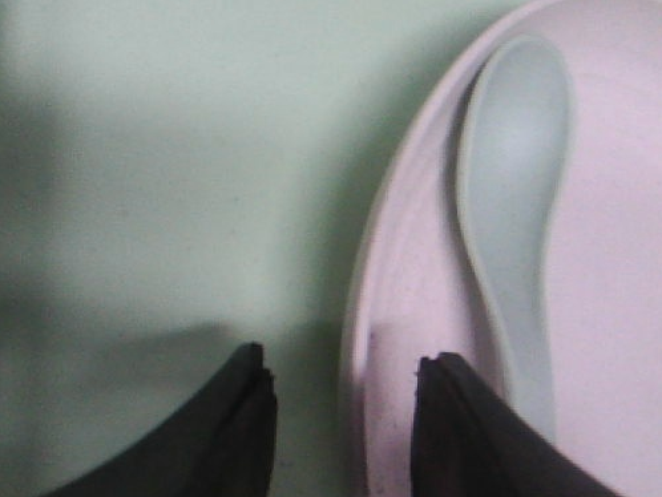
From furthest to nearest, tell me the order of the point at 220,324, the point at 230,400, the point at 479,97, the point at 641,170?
the point at 641,170 > the point at 479,97 > the point at 220,324 > the point at 230,400

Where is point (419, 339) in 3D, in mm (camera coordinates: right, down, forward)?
(20, 21, 149)

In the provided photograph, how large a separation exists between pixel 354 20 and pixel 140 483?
0.396ft

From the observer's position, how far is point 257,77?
0.469 ft

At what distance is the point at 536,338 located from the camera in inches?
6.43

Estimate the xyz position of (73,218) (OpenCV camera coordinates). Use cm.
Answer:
(-4.6, -0.5, 12.0)

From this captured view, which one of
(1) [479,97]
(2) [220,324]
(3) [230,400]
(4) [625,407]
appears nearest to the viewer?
(3) [230,400]

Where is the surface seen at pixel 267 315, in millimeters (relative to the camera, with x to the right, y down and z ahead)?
(-13, 14, 136)

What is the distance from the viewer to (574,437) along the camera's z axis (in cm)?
17.5

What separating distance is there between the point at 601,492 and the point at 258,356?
60mm

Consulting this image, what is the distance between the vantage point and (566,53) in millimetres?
182

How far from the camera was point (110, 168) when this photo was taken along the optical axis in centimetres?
12.4

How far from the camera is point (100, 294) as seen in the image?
0.120 meters

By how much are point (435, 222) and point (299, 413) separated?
5.6 cm

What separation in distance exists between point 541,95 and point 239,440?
11.9 centimetres

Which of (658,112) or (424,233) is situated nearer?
(424,233)

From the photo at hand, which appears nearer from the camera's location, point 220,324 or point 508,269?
point 220,324

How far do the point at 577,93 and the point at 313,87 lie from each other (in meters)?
0.089

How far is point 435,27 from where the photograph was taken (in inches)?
6.81

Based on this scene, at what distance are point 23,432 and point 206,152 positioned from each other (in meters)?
0.061

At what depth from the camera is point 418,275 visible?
15.2 centimetres

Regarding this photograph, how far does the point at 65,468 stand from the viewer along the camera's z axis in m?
0.113

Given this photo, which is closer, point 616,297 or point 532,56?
point 532,56
